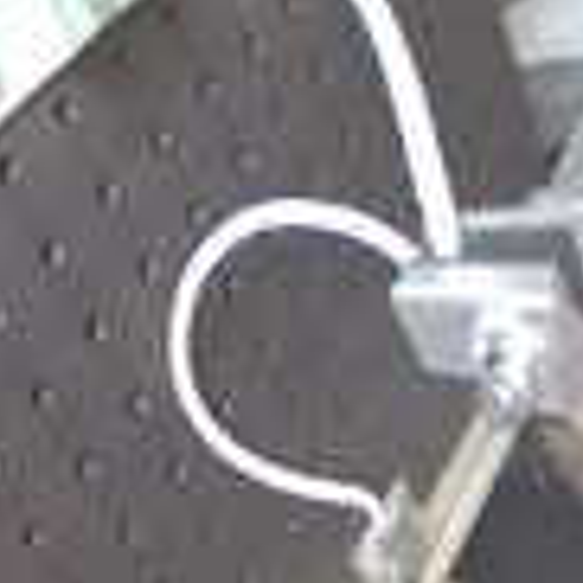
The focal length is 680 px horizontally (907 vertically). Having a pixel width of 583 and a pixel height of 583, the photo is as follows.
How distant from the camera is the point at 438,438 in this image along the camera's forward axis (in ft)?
1.08

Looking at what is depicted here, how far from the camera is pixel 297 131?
10.66 inches

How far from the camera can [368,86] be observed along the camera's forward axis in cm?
29.4

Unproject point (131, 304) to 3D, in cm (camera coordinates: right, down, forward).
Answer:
(-5.5, 0.3, 22.9)

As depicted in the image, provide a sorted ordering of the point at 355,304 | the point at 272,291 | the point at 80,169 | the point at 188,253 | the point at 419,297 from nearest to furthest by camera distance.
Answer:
the point at 419,297 → the point at 80,169 → the point at 188,253 → the point at 272,291 → the point at 355,304

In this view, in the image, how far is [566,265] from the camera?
123mm

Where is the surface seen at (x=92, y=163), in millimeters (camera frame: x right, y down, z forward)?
(-66, -32, 219)

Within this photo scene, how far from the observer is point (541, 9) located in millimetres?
992

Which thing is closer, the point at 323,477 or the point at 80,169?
the point at 80,169

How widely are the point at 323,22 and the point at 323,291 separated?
0.278ft

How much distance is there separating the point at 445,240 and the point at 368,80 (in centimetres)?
16.9

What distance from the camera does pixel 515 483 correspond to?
1.381 feet

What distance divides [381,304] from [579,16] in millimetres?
831

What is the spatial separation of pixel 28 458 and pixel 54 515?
18 millimetres

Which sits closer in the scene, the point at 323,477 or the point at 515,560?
the point at 323,477

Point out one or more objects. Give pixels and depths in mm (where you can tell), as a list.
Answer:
- grey bracket (48, 16): 192 mm
- cable (182, 329)

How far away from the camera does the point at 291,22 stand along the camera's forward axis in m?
0.27

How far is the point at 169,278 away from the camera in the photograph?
0.24 m
